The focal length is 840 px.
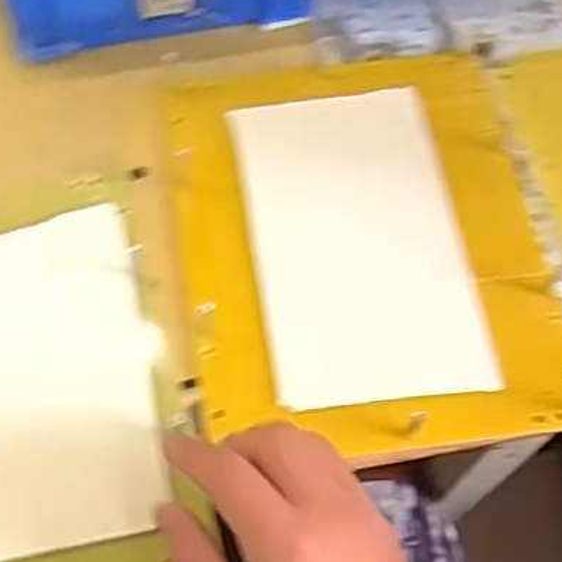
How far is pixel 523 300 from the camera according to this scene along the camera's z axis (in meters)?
0.46

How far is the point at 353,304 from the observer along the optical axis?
451 millimetres

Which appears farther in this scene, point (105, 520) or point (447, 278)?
point (447, 278)

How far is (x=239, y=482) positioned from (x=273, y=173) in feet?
0.71

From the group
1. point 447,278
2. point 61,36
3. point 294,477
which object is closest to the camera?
point 294,477

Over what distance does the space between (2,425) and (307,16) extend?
31.7 centimetres

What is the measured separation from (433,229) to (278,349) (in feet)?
0.37

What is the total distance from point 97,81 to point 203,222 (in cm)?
12.3

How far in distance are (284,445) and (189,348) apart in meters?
0.11

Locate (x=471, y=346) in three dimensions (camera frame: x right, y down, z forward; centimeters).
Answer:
(9.7, 3.4, 44.0)

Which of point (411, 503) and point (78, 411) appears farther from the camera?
point (411, 503)

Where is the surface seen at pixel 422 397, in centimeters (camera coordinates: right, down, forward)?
(7.1, 5.9, 42.8)

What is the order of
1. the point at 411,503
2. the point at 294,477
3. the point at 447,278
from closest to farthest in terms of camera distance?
the point at 294,477, the point at 447,278, the point at 411,503

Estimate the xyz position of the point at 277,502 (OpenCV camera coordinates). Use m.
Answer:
(-0.001, 0.084, 0.315)

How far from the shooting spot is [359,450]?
418 millimetres

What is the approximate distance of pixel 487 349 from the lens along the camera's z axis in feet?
1.44

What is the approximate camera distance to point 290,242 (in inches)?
18.34

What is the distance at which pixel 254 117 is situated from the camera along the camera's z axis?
1.649 ft

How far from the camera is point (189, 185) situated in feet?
1.57

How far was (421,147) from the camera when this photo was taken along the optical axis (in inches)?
19.68

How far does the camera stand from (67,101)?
50.8cm

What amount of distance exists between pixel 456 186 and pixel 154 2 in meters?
0.21
